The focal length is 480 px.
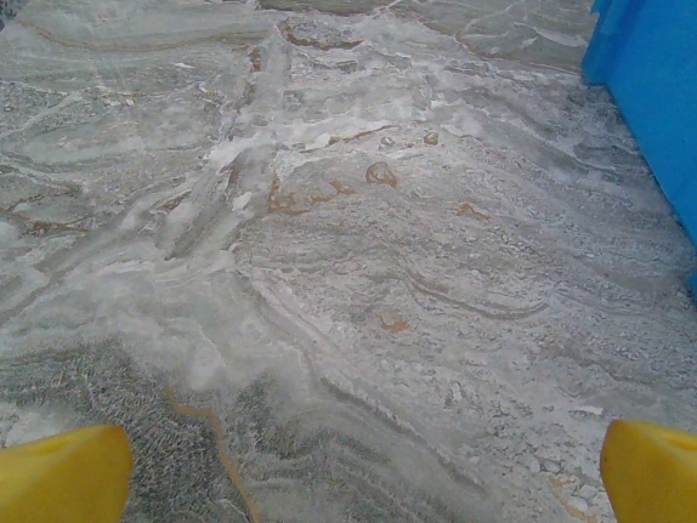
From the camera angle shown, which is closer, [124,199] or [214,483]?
[214,483]

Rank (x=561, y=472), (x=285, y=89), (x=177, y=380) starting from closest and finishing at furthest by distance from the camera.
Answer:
1. (x=561, y=472)
2. (x=177, y=380)
3. (x=285, y=89)

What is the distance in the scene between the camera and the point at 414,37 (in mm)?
279

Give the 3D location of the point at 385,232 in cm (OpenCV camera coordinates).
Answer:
(1.5, -1.2, 19.2)

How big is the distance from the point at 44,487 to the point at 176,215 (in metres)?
0.143

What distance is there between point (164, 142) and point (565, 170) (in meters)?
0.185

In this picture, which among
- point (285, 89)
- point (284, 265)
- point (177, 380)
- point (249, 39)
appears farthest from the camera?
point (249, 39)

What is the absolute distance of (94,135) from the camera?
0.232 m

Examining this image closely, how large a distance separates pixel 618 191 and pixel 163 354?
19.4 cm

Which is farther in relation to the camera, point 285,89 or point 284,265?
point 285,89

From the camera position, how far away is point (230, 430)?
0.480 ft

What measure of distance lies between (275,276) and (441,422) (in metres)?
0.080

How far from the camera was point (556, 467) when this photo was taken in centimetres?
13.7

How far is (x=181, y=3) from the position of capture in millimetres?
310

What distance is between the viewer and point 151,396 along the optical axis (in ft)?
0.503

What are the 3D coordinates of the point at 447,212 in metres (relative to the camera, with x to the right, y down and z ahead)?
(0.041, -0.020, 0.197)

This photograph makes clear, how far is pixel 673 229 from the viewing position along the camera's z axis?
0.189 metres

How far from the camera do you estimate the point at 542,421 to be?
145 millimetres

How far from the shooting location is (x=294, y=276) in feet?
0.590

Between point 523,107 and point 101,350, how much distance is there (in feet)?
0.710

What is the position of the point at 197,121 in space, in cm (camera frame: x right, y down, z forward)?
(-7.4, -6.9, 23.6)

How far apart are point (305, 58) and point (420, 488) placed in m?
0.226

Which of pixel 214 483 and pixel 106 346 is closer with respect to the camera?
pixel 214 483
